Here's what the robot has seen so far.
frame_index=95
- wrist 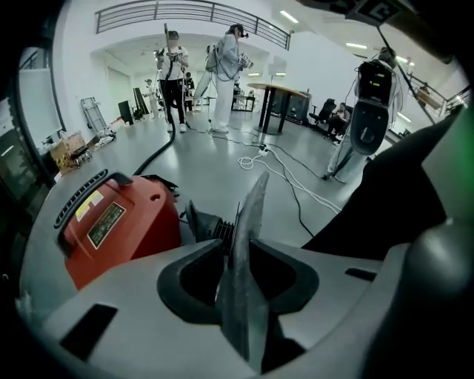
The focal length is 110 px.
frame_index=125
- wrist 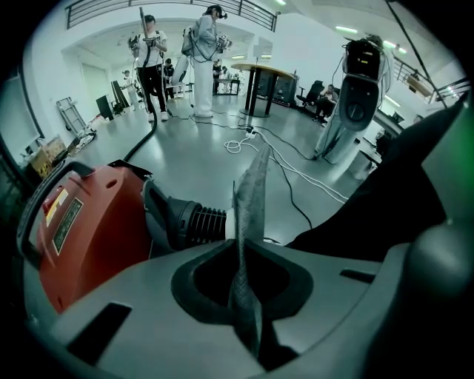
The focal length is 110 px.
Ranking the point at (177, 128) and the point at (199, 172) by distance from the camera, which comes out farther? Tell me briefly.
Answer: The point at (177, 128) is further away.
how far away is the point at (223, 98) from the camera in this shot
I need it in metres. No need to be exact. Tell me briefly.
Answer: Depth: 2.8 m.
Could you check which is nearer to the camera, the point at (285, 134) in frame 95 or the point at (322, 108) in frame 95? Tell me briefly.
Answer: The point at (285, 134) in frame 95 is in front.
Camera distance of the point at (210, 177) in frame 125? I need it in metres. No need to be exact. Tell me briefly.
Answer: The point at (210, 177) in frame 125 sits about 0.7 m away.
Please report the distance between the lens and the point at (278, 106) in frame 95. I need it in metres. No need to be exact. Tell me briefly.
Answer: It's about 3.6 m away.
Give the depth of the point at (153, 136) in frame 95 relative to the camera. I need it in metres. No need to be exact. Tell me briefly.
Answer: I'd say 1.5 m.
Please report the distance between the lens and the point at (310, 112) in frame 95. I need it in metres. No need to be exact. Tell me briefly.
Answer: I'd estimate 3.2 m.
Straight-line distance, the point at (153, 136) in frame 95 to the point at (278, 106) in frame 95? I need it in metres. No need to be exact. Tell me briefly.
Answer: Best guess: 4.3 m.
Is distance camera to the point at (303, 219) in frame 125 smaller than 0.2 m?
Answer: No.
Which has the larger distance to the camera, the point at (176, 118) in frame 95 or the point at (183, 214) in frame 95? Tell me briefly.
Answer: The more distant is the point at (176, 118) in frame 95.
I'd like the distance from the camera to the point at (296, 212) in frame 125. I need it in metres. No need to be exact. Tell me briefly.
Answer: 0.6 m or so.
